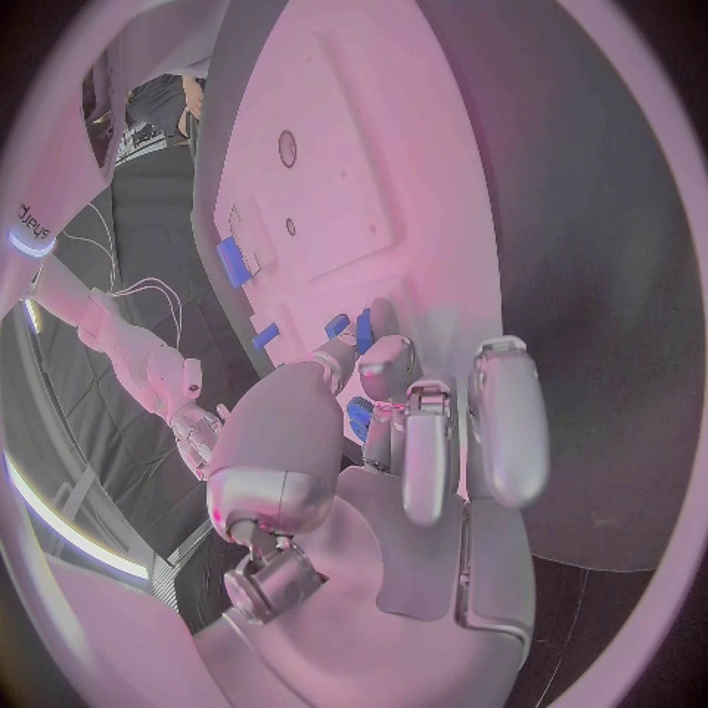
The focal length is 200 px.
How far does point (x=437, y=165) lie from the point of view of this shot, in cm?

7.5

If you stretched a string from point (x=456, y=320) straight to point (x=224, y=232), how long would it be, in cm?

37.4

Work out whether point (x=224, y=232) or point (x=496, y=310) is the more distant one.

point (x=224, y=232)

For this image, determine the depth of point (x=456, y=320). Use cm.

10.9

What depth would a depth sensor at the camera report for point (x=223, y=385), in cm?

111.1

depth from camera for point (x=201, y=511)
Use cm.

85.0

